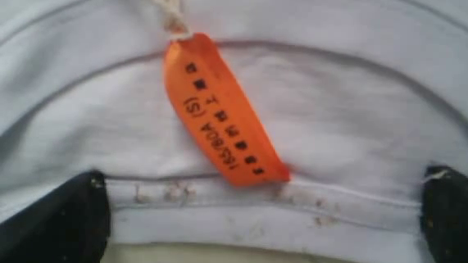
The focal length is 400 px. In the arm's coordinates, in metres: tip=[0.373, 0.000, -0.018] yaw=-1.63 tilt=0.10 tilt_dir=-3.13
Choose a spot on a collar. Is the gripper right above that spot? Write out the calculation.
Collar: pixel (328, 222)
Where the gripper would land: (266, 197)
Offset right in the image ≈ 0.019 m
Offset up in the image ≈ -0.009 m
Image right, in the arm's axes = (cos(yaw), sin(yaw)) = (cos(-1.63), sin(-1.63)) = (-0.059, -0.998)
Image up, in the arm's axes = (-sin(yaw), cos(yaw)) = (0.998, -0.059)
Move = offset right × image right + offset up × image up = 0.019 × (-0.059, -0.998) + (-0.009) × (0.998, -0.059) = (-0.010, -0.018) m
New position = tip + move = (0.373, 0.000) + (-0.010, -0.018) = (0.363, -0.018) m
Length of the move = √((-0.010)² + (-0.018)²) = 0.021 m
Lined up (within 0.02 m)? 0.021 ≥ 0.02, so no
